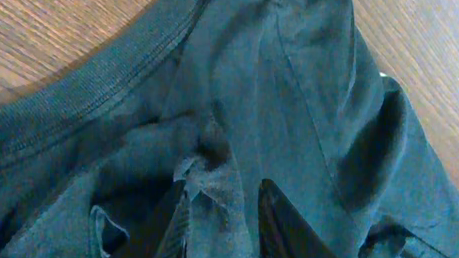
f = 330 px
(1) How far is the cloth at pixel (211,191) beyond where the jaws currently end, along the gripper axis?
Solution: 6.3 centimetres
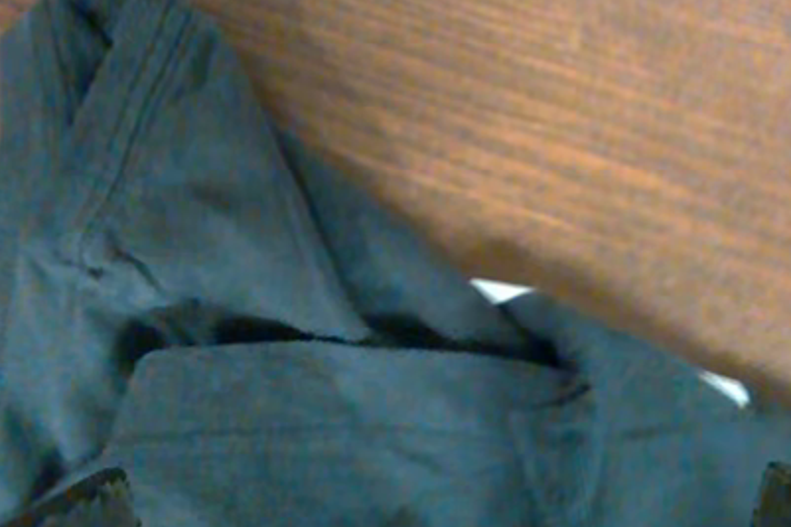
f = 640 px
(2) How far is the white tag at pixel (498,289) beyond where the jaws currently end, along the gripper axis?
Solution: 8.5 centimetres
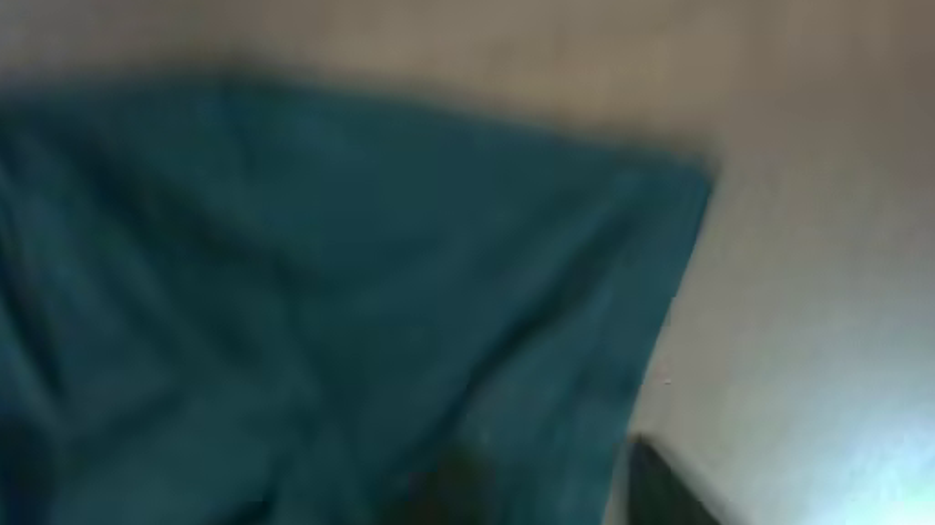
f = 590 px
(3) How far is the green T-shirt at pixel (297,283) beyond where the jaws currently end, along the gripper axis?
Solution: 17.7 centimetres
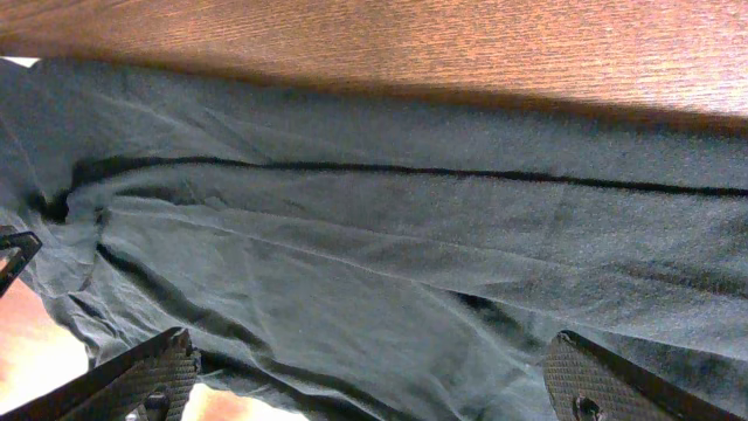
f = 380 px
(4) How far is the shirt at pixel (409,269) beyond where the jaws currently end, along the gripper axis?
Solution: 10.9 centimetres
